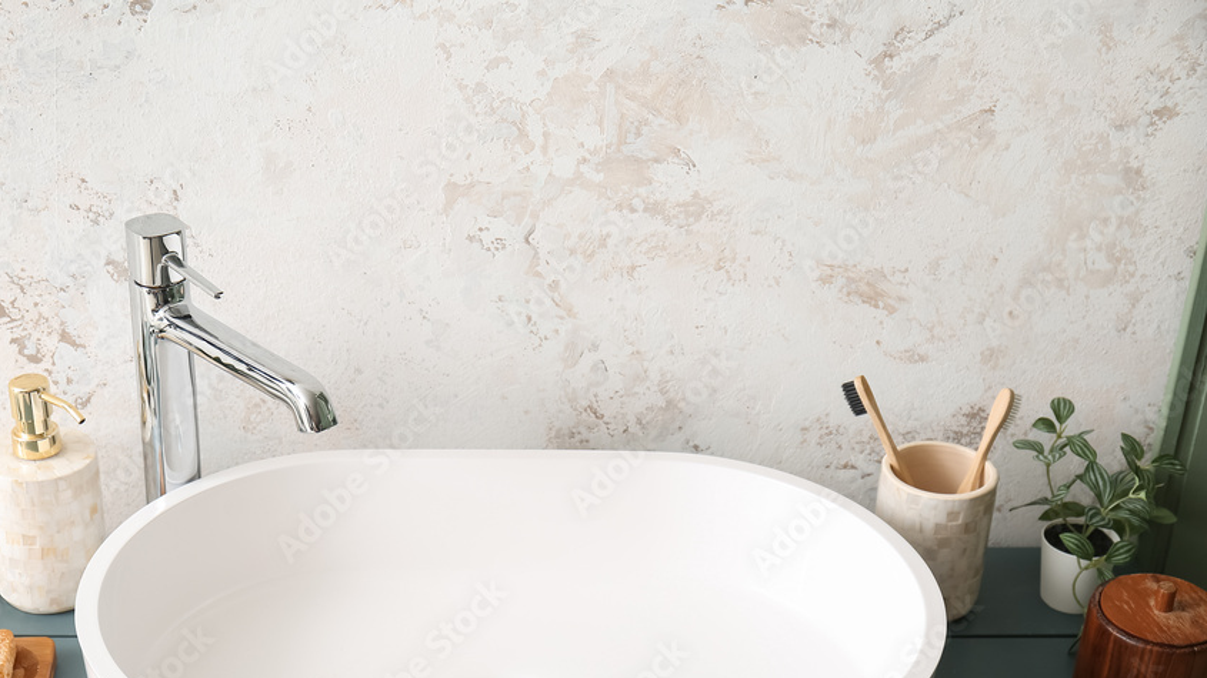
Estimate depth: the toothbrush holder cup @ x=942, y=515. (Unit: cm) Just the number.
136
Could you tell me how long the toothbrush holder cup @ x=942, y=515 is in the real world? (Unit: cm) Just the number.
12
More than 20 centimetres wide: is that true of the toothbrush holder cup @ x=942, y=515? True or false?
False.
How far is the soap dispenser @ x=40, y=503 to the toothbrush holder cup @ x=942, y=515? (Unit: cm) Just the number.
64
